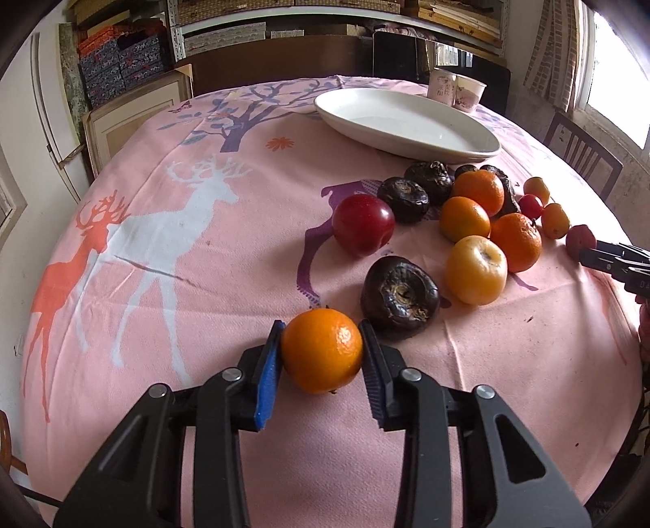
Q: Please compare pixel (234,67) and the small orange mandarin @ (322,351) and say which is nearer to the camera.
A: The small orange mandarin @ (322,351)
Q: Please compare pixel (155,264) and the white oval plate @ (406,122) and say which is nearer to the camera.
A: Pixel (155,264)
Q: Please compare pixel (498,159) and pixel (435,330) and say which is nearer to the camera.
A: Pixel (435,330)
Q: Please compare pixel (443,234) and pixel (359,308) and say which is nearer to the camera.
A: Pixel (359,308)
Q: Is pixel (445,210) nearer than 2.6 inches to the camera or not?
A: Nope
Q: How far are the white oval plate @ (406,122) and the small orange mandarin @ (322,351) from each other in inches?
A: About 14.0 inches
